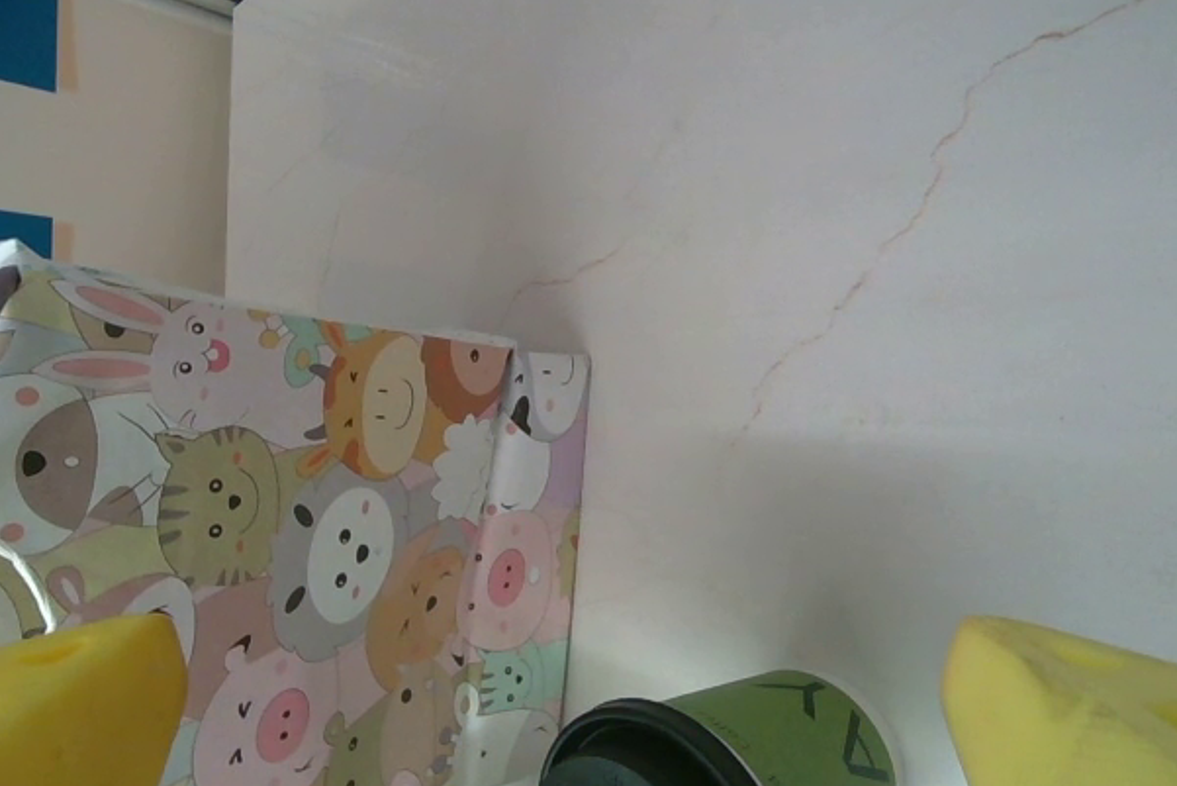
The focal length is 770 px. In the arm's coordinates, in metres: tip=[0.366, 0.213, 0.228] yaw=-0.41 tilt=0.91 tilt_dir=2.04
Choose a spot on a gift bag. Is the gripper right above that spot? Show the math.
Gift bag: at (324, 557)
Spot straight below the gripper: (1029, 515)
Error right in the picture: about -0.181 m
Error up in the picture: about -0.018 m
Picture right, in the arm's axes = (cos(yaw), sin(yaw)) = (cos(-0.41), sin(-0.41)) = (0.917, -0.399)
Picture up, in the arm's axes = (-sin(yaw), cos(yaw)) = (0.399, 0.917)
Move = error right * picture right + error up * picture up = -0.181 * (0.917, -0.399) + (-0.018) * (0.399, 0.917) = (-0.173, 0.056) m
Goal = tip + move = (0.366, 0.213) + (-0.173, 0.056) = (0.193, 0.269) m
Length of the move = sqrt((-0.173)^2 + 0.056^2) = 0.182 m
Lined up (within 0.02 m)? 0.182 >= 0.02, so no
